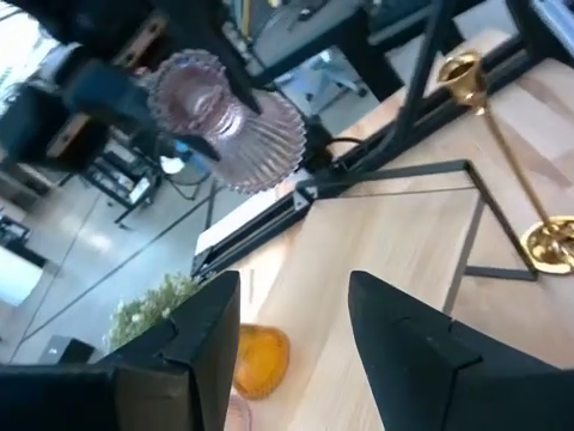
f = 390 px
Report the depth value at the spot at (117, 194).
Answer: The camera is 411.8 cm from the spot at (117, 194).
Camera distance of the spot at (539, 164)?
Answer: It's roughly 47.5 cm from the lens.
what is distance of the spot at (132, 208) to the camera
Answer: That's 418.8 cm.
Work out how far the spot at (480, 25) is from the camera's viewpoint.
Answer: Estimated at 71.3 cm.
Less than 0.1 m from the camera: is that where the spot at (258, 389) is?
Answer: no
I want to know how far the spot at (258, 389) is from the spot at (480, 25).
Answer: Straight line: 71.9 cm.
